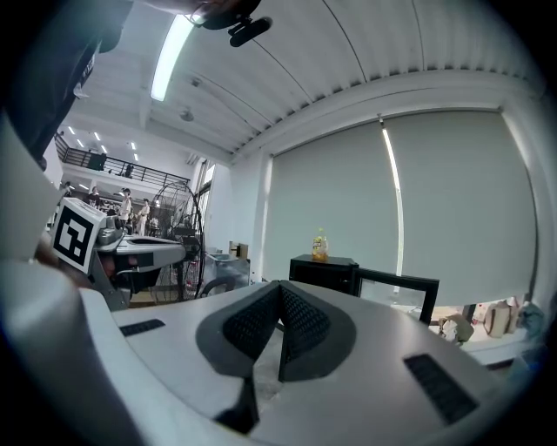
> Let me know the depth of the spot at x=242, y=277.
Somewhere near 1.776 meters.
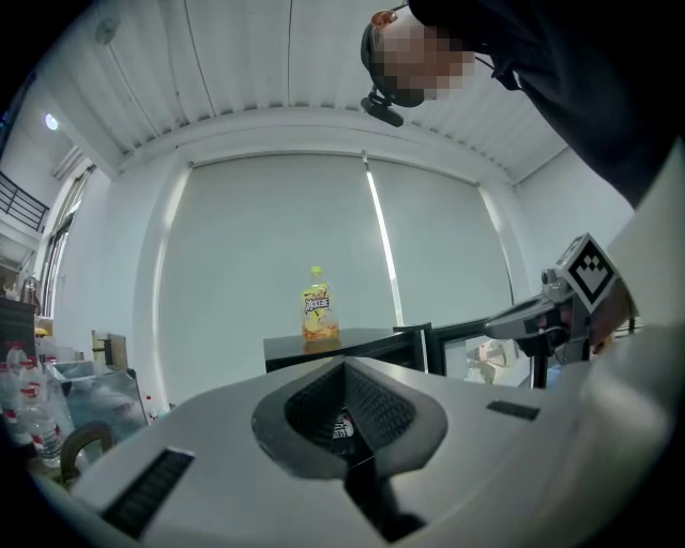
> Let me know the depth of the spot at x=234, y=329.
Somewhere near 0.905 meters.
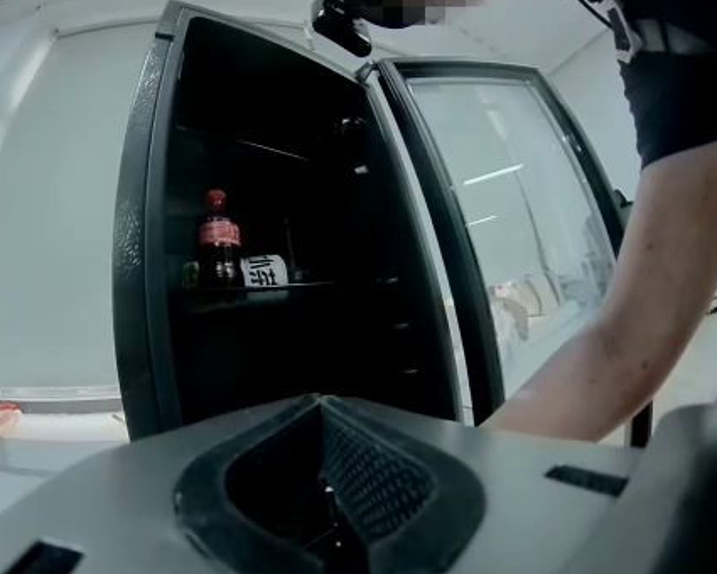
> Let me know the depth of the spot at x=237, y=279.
Somewhere near 0.307 meters.
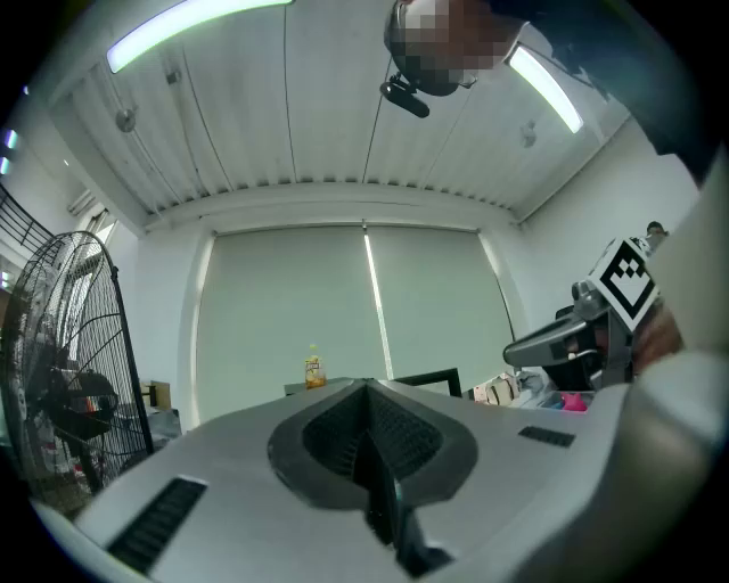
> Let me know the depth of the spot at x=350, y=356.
Somewhere near 1.429 meters.
